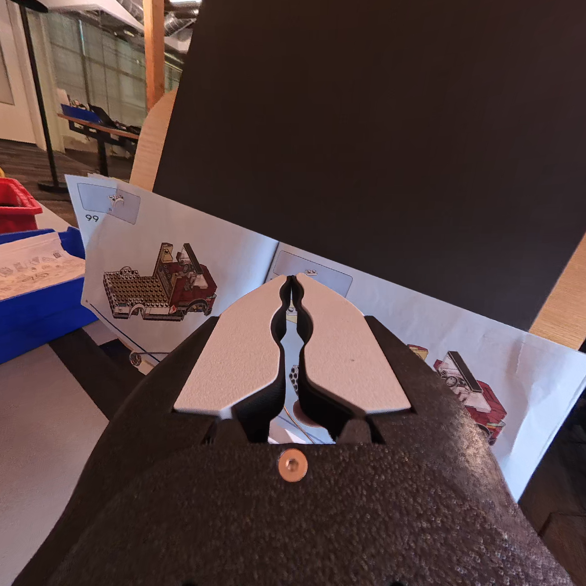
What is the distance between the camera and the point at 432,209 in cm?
14.6

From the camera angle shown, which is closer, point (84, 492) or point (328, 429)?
point (84, 492)

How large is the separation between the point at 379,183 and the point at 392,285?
0.064 meters

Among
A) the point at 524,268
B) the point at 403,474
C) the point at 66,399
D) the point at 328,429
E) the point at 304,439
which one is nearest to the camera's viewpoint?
the point at 403,474

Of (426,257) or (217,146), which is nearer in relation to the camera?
(426,257)

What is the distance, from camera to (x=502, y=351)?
0.456 ft

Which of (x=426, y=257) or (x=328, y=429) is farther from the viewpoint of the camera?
(x=426, y=257)

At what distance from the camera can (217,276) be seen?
0.177 metres

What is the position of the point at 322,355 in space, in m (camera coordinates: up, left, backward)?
(-0.020, -0.010, -0.079)

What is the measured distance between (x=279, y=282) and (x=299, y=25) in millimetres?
178

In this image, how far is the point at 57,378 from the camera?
1.121 ft

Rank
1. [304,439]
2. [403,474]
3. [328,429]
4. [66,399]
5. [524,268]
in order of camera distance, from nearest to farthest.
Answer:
[403,474] → [328,429] → [524,268] → [304,439] → [66,399]

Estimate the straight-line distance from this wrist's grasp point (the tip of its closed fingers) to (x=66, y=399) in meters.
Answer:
0.374

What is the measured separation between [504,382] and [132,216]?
0.285 meters

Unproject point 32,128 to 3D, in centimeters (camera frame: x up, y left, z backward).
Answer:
(334.3, 528.3, -499.2)

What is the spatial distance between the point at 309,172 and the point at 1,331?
44.0 centimetres

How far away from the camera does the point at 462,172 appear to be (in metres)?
0.141

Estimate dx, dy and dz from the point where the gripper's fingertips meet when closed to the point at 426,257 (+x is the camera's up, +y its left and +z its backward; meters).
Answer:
(0.013, -0.081, -0.004)

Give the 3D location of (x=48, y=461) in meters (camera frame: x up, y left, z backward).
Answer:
(-0.179, 0.260, -0.261)

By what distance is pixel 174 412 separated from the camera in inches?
2.48

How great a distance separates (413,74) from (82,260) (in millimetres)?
650

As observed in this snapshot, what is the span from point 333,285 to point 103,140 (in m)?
3.587

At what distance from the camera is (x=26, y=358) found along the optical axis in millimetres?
356

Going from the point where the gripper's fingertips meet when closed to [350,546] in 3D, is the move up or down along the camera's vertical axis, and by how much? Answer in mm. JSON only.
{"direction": "down", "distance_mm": 49}

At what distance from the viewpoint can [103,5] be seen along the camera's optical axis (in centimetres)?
354.3

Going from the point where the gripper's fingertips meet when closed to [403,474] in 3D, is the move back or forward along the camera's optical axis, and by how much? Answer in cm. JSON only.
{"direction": "back", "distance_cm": 9.6}

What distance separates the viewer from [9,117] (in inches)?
183.07
